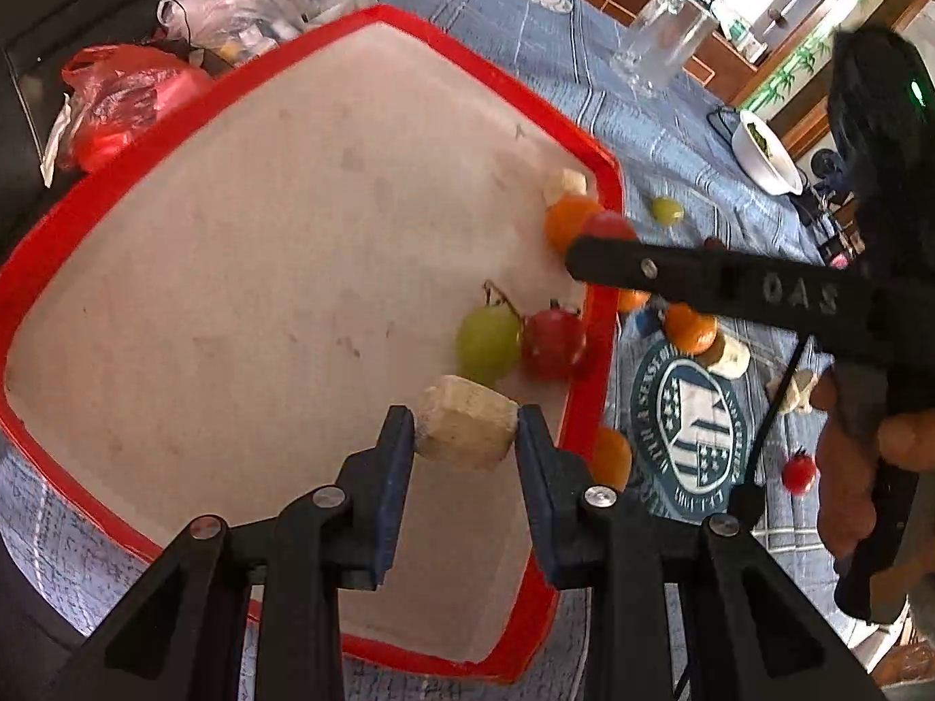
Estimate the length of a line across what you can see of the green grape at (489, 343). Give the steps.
Real span ≈ 2.5 cm
Opposite edges: (456, 342), (519, 345)
Span in pixels = √((519 - 456)² + (345 - 342)²) = 63 px
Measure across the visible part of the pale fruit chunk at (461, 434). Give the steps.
Real span ≈ 2.4 cm
Opposite edges: (453, 465), (477, 384)
Span in pixels = √((477 - 453)² + (465 - 384)²) = 84 px
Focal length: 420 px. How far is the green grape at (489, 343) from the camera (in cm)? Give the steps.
Distance from the camera = focal length × real span / span in pixels = 420 × 2.5 / 63 = 16.7 cm
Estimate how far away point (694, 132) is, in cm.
46.3
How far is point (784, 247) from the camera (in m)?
0.425
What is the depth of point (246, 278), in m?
0.140
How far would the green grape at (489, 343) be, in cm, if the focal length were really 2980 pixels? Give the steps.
Distance from the camera = focal length × real span / span in pixels = 2980 × 2.5 / 63 = 118.3 cm
